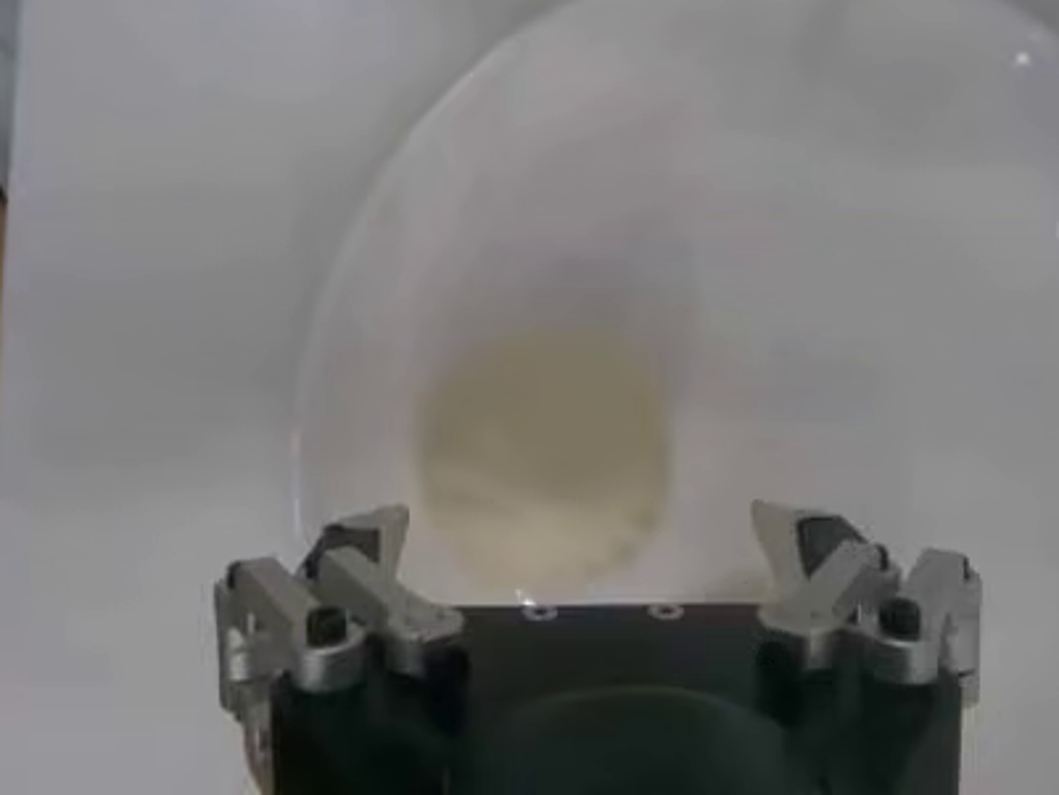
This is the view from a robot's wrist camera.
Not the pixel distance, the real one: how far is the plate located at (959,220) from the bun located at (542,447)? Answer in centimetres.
16 centimetres
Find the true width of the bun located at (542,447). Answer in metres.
0.08 metres
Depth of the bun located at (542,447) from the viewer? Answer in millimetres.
263 millimetres
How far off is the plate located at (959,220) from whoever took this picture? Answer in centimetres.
29 centimetres
